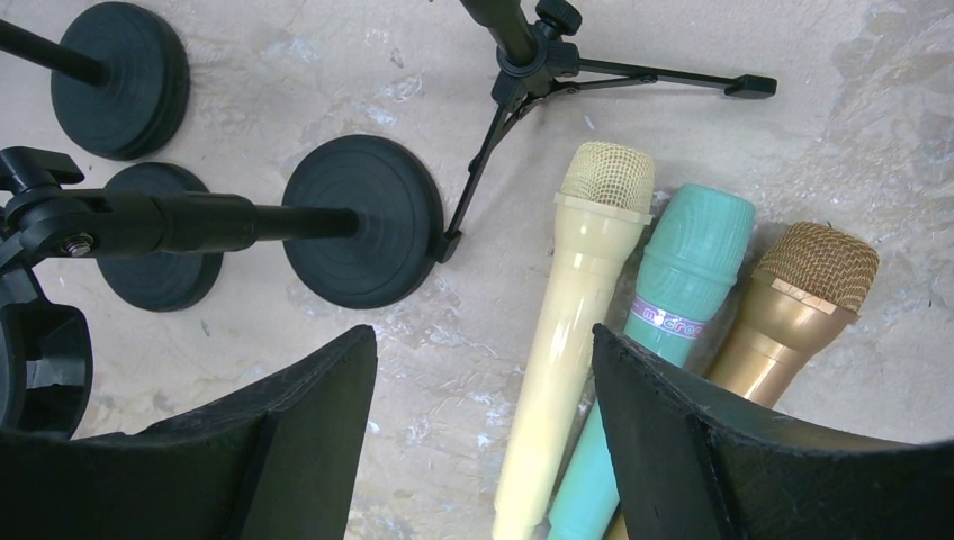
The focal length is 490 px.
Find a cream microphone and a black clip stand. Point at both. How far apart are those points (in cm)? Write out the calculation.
Cream microphone: pixel (604, 196), depth ~ 22.8 cm
Black clip stand: pixel (538, 59), depth ~ 20.8 cm
Gap in the image plane ~ 6.4 cm
Depth gap = 22.8 - 20.8 = 2.0 cm
Total distance = sqrt(gap in the image plane**2 + depth gap**2) = sqrt(6.4**2 + 2.0**2) = 6.7 cm
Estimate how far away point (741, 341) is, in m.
0.232
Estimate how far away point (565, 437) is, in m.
0.264
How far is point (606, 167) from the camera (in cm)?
22.8
